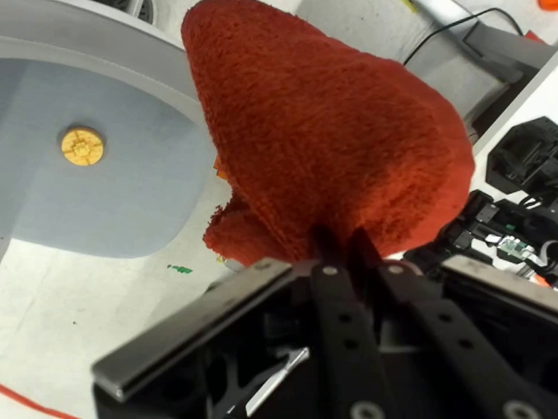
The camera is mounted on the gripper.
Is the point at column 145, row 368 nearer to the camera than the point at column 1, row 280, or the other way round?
The closer one is the point at column 145, row 368.
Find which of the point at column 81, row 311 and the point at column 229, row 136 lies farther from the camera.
The point at column 81, row 311, by depth.
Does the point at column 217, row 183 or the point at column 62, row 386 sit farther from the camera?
The point at column 62, row 386 sits farther back.
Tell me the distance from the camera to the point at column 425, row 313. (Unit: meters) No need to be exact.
I'd estimate 0.1 m.
